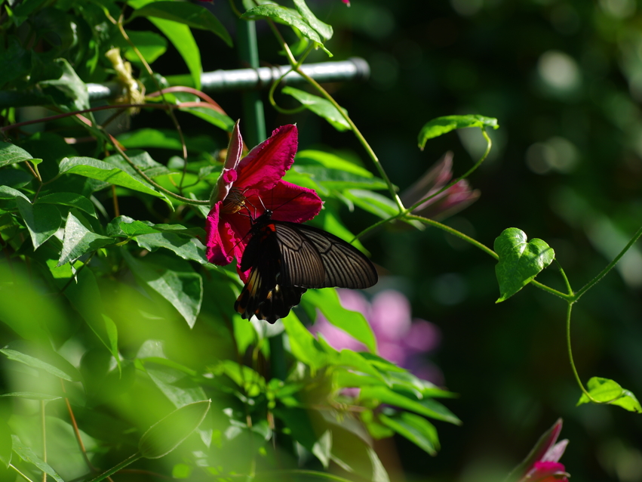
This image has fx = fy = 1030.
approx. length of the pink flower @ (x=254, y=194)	79 millimetres
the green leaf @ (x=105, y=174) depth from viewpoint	489 millimetres
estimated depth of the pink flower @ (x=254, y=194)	517 millimetres
